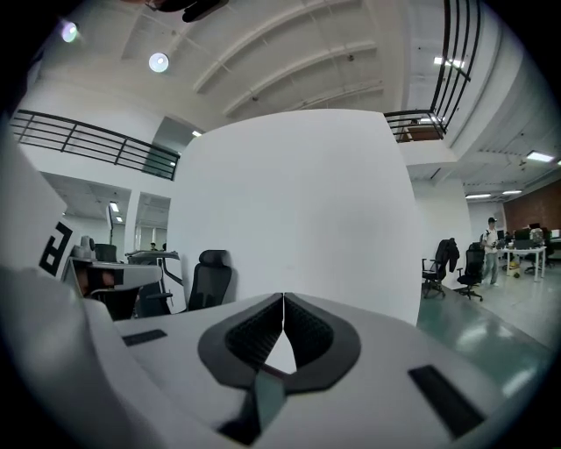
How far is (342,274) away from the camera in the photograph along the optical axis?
2.187 feet

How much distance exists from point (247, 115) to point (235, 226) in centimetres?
565.4

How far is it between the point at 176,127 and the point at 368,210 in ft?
19.594

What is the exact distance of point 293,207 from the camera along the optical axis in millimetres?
882

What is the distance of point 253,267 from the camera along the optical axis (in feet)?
3.238

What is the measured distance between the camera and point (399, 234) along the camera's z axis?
0.544 meters

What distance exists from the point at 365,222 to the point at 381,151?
0.451m

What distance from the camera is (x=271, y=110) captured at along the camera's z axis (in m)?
4.267

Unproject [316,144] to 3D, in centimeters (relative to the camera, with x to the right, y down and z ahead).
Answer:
(24.5, -58.6, 84.7)

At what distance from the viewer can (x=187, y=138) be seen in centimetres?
386.1

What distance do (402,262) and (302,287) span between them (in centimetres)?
57.6

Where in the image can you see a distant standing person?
(491, 249)

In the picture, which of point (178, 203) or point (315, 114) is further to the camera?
point (178, 203)

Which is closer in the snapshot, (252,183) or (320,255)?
(320,255)

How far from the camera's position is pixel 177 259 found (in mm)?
1476

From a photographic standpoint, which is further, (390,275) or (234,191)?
(234,191)

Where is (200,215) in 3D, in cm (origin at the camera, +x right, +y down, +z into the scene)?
(-108.1, -13.7, 156.8)

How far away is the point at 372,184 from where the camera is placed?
64.1 centimetres
